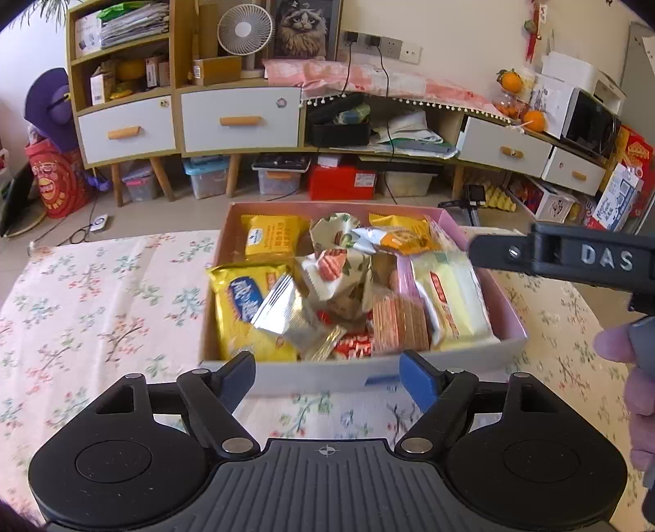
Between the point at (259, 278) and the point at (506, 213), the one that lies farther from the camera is the point at (506, 213).
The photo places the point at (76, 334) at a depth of 22.0cm.
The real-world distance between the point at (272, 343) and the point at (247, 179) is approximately 97.1cm.
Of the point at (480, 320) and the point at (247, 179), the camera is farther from the point at (247, 179).
